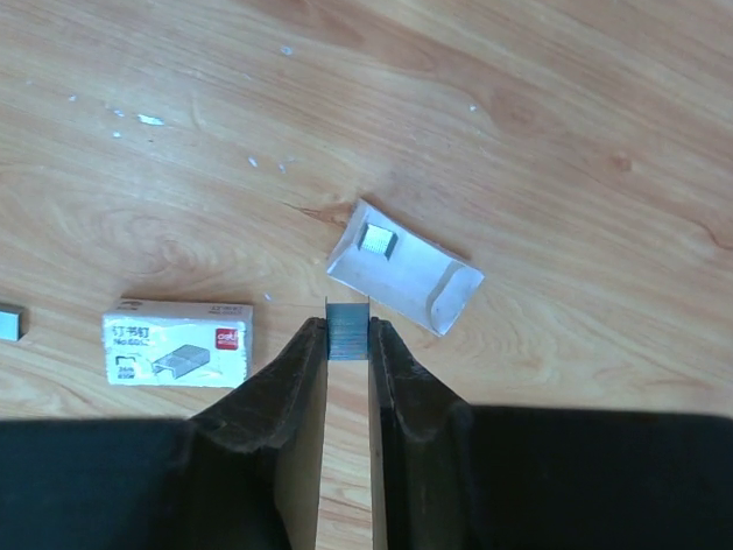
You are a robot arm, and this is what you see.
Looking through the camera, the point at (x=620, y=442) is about 33mm away.
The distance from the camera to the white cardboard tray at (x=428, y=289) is 189mm.
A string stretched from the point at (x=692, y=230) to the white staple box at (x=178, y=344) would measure 211mm.
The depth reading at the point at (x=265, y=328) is 207mm.
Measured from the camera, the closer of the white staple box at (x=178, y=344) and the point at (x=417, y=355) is the white staple box at (x=178, y=344).
